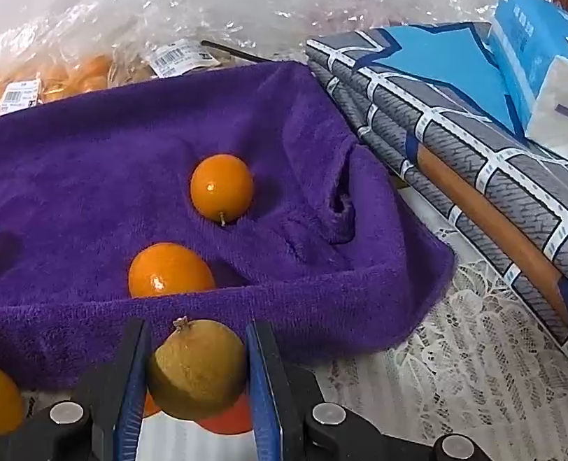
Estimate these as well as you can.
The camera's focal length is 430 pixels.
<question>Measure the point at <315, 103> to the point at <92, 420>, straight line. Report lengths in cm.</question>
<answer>21.2</answer>
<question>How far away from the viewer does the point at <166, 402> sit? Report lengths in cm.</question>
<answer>9.8</answer>
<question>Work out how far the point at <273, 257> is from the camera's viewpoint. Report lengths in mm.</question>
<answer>191</answer>
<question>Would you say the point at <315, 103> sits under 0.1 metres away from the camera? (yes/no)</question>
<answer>No.</answer>
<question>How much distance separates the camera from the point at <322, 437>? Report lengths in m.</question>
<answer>0.073</answer>
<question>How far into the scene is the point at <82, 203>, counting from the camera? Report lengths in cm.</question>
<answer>23.7</answer>
